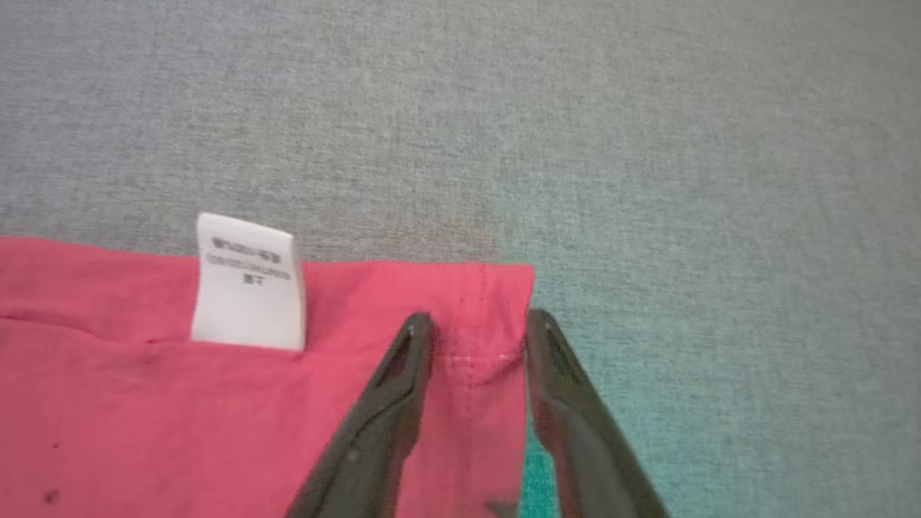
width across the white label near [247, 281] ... 2.6 centimeters
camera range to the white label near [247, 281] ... 10.2 centimeters
